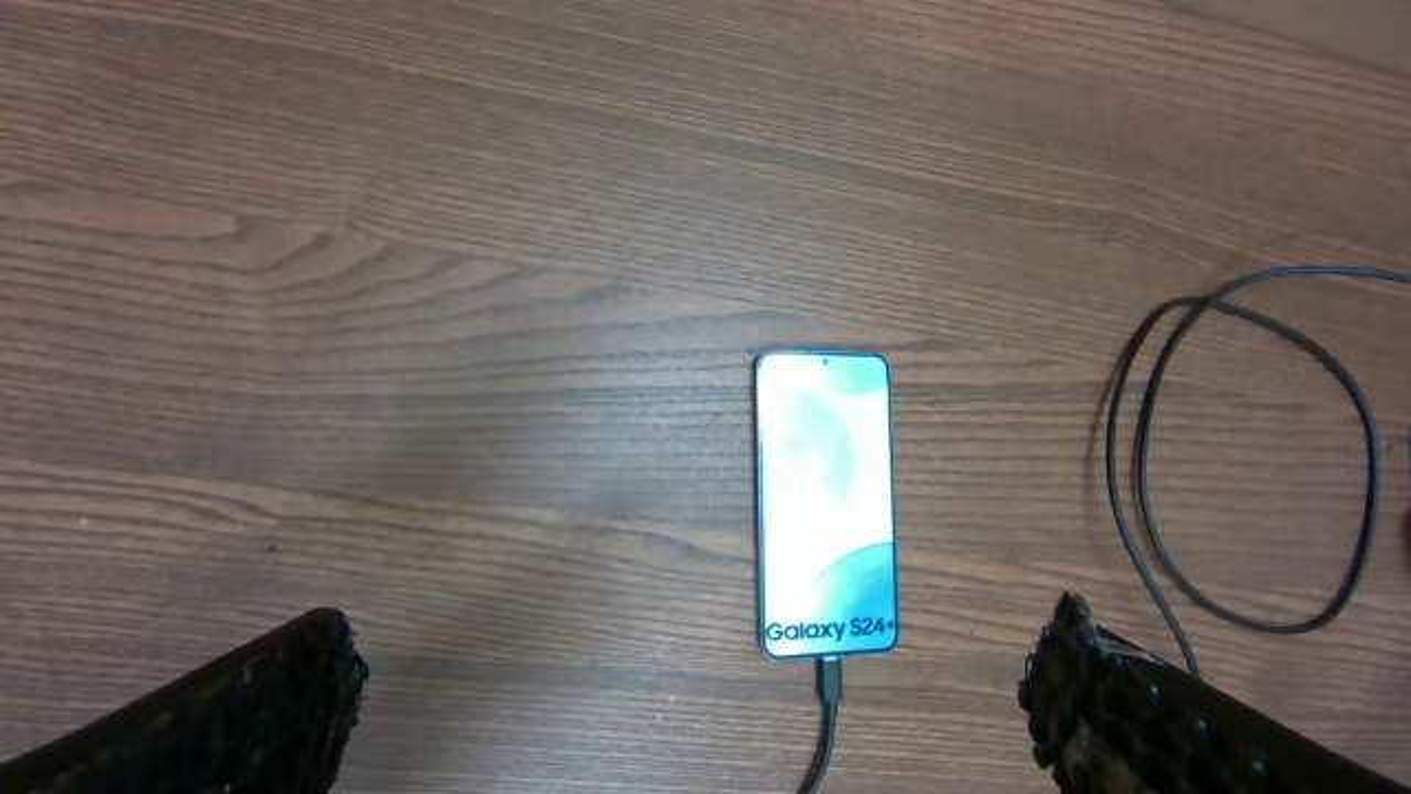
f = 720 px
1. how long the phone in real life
15.6 centimeters, roughly.
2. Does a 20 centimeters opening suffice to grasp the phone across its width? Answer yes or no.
yes
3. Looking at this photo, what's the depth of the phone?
Looks like 36.8 centimeters.
